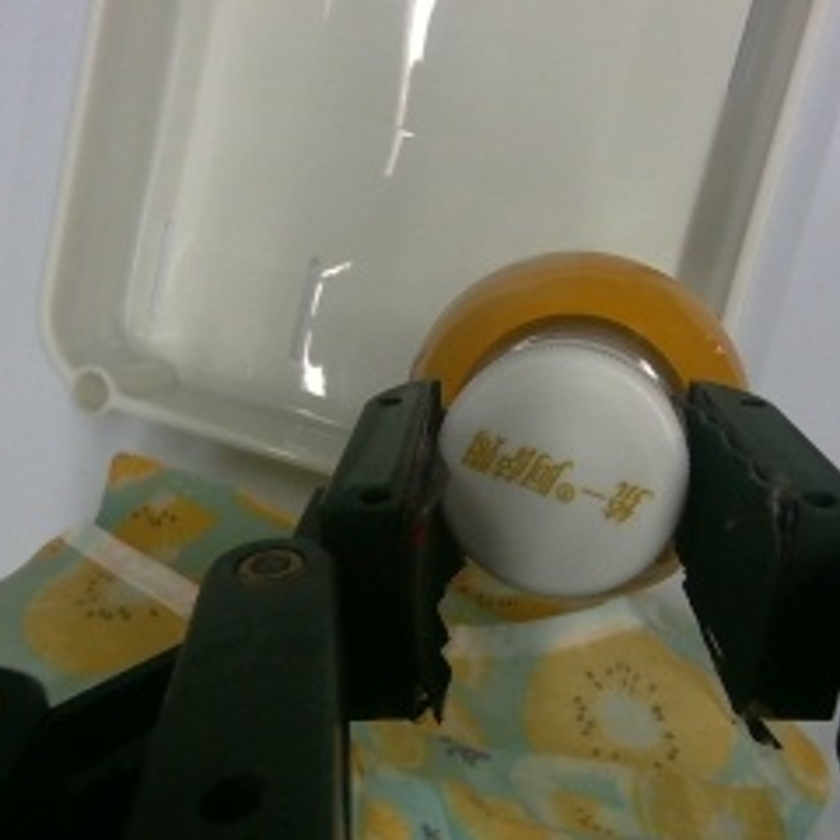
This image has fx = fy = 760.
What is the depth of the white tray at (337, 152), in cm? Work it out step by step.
Actual size ≈ 21.4 cm
Opposite edges: (54, 236), (743, 236)
Size in pixels = 743 − 54 = 689 px
Distance = focal length × actual size / size in pixels = 760 × 21.4 / 689 = 23.6 cm
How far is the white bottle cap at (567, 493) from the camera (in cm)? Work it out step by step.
Actual size ≈ 3.1 cm
Opposite edges: (553, 341), (577, 592)
Size in pixels = √((577 − 553)² + (592 − 341)²) = 252 px
Distance = focal length × actual size / size in pixels = 760 × 3.1 / 252 = 9.3 cm
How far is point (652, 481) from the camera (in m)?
0.092
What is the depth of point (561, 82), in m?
0.239
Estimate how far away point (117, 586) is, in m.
0.169
